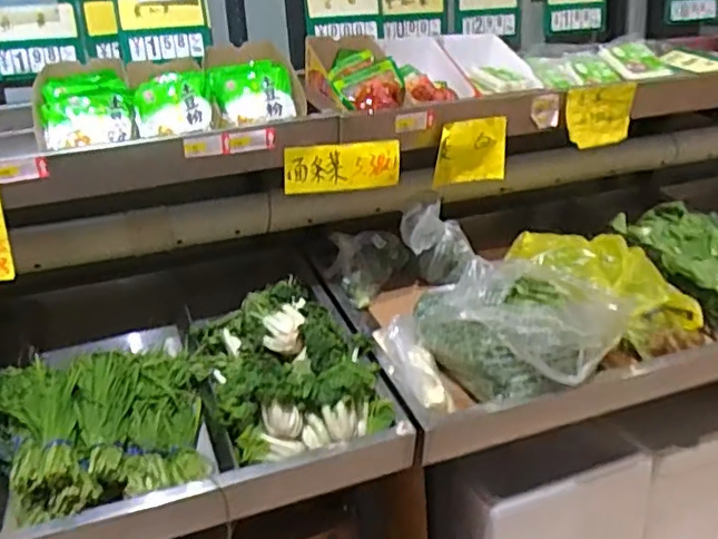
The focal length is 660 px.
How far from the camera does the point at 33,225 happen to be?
4.289 ft

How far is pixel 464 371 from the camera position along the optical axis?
1.331m

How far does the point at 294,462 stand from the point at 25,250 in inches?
28.62

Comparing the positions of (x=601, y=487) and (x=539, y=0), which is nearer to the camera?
(x=601, y=487)

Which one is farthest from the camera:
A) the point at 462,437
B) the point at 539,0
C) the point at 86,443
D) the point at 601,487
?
the point at 539,0

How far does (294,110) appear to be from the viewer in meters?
1.320

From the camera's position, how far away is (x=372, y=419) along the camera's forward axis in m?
1.222

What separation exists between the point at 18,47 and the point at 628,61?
138.0cm

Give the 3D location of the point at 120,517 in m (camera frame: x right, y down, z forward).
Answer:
(-0.393, 0.409, 1.065)

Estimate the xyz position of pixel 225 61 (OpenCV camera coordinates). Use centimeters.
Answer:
(-28.7, -44.6, 140.0)

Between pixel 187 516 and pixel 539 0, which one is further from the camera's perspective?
pixel 539 0

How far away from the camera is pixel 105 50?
137.7 cm

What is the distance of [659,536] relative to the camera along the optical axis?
1.632m

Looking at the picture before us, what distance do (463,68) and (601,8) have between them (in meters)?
0.619

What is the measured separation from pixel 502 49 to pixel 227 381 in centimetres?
98.7

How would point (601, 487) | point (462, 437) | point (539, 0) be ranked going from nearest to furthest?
point (462, 437) < point (601, 487) < point (539, 0)

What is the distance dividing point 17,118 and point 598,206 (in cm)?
155.1

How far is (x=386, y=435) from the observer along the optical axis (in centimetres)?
121.6

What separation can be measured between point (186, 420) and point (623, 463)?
990 mm

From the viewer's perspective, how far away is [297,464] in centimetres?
115.9

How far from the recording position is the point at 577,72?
1603 millimetres

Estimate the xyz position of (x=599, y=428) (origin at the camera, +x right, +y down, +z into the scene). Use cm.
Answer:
(51.7, 34.2, 145.5)

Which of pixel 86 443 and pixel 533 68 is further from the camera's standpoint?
pixel 533 68
